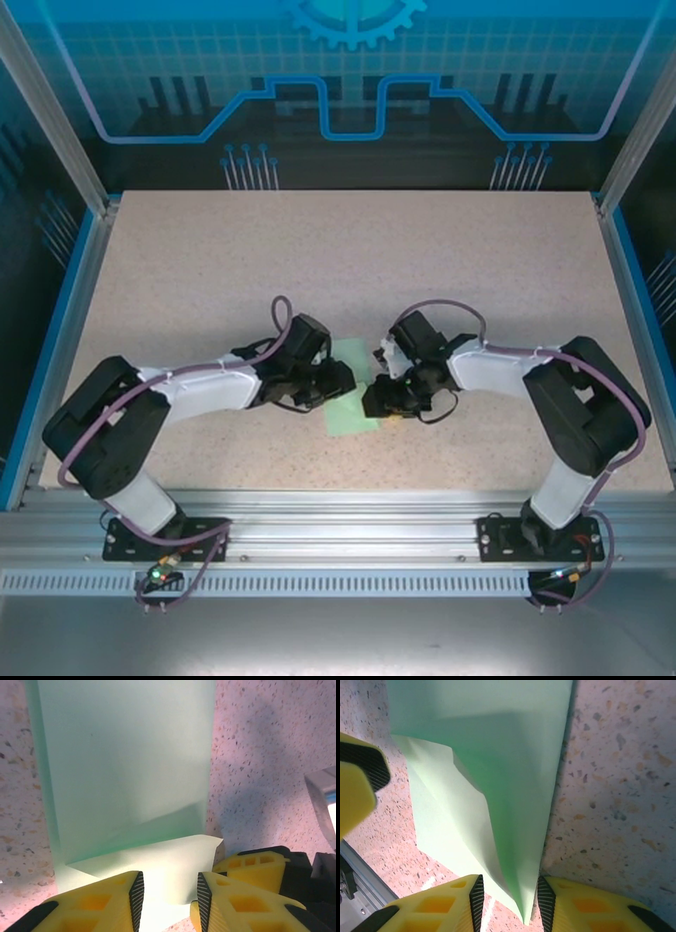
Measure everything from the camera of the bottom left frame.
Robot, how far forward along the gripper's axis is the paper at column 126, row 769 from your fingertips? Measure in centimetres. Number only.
3.4
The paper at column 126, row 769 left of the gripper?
yes
